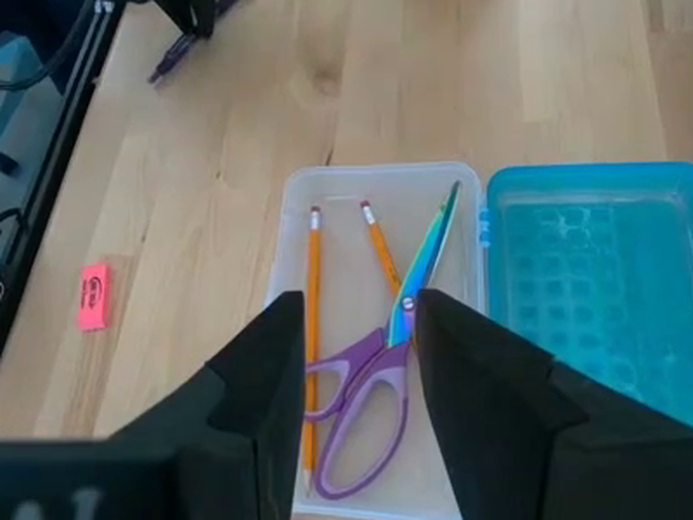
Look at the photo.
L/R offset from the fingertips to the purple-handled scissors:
2.6 centimetres right
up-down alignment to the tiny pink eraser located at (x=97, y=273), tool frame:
12.9 centimetres down
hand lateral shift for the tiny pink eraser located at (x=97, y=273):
17.3 centimetres left
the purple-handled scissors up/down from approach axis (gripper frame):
14.7 centimetres down
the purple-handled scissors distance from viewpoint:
34.7 centimetres
